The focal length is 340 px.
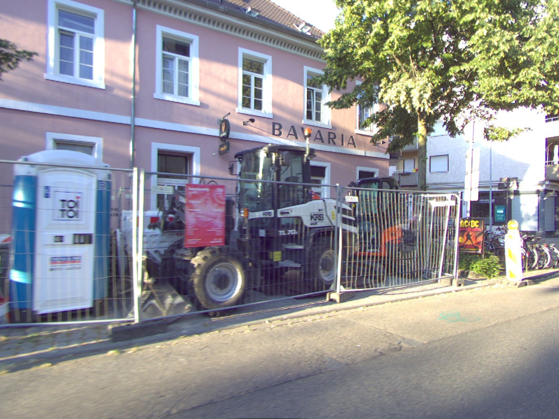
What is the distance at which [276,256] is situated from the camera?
6251 mm

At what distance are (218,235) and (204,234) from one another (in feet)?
0.71

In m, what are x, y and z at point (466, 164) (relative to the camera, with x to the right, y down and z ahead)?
(5.21, -1.21, 9.75)

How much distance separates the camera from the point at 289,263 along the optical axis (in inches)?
241

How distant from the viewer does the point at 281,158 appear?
18.8ft

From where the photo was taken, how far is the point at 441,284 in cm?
763

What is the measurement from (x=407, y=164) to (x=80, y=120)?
27.7 metres

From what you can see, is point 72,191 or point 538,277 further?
point 538,277

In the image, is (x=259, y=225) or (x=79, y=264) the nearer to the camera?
(x=79, y=264)

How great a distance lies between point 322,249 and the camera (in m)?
6.26

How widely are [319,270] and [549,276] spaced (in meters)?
6.81

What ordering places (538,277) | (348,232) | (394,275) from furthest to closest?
(538,277), (394,275), (348,232)

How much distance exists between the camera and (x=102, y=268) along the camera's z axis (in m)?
5.15

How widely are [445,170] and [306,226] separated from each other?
88.1 feet

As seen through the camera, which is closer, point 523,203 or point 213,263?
point 213,263

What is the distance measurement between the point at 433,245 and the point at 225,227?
7.84 metres

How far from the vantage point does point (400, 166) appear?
31885 mm

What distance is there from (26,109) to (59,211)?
6.85m

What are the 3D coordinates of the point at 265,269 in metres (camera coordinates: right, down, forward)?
(-0.30, 1.23, 7.40)

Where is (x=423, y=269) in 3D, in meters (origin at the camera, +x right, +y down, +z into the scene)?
(3.49, 1.41, 8.44)

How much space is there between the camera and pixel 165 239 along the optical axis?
6913 mm

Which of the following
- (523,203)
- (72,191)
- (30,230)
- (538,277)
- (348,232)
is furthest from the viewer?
(523,203)

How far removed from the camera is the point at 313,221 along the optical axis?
6.48 m
